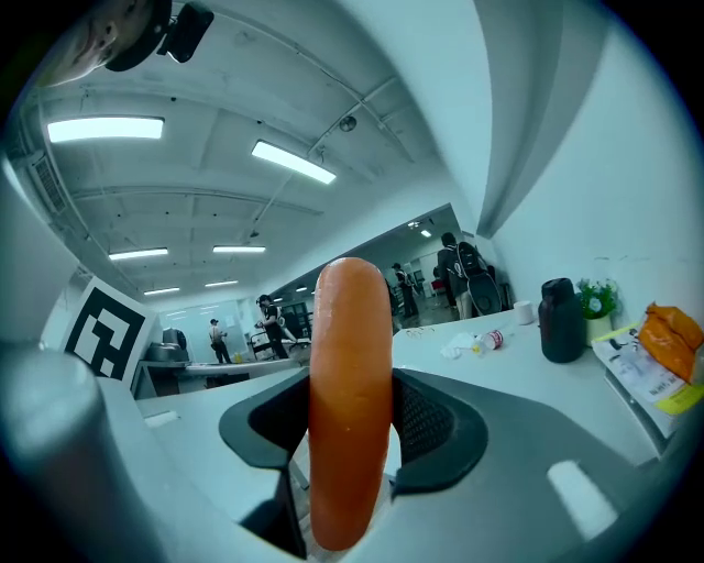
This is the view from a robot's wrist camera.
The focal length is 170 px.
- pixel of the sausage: 352,375
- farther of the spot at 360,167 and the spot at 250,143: spot at 360,167
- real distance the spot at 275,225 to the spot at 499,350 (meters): 4.24
